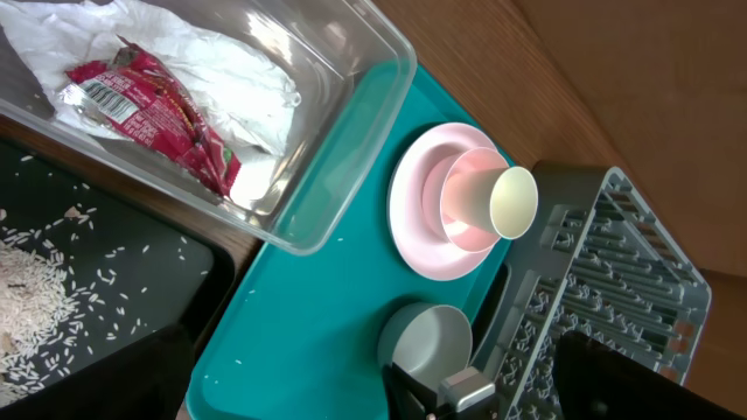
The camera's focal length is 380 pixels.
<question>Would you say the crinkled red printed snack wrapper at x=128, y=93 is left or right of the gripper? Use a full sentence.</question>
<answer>The side of the gripper that the crinkled red printed snack wrapper at x=128, y=93 is on is the left.</answer>
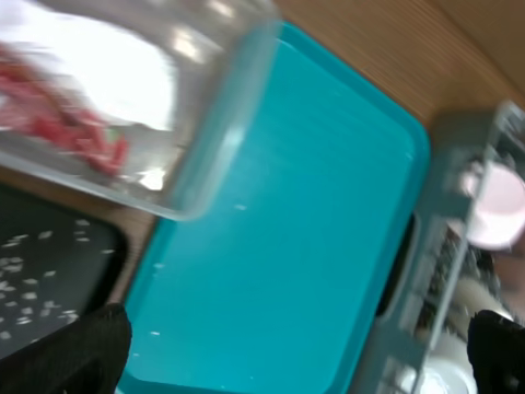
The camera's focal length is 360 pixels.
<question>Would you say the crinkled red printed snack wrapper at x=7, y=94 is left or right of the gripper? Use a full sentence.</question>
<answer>The side of the gripper that the crinkled red printed snack wrapper at x=7, y=94 is on is the left.</answer>
